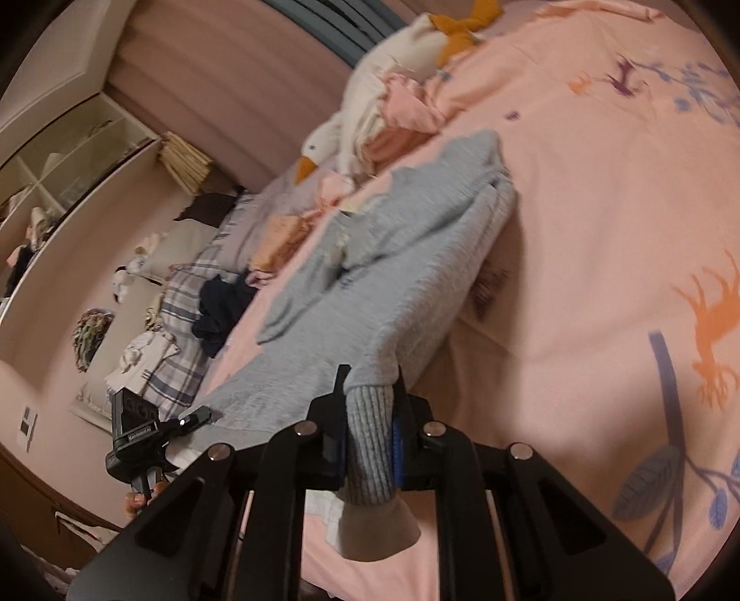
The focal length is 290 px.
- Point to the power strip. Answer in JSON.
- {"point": null}
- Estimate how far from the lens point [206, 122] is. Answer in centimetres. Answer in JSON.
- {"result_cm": 125.0}
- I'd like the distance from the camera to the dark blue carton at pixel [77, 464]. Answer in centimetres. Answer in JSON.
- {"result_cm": null}
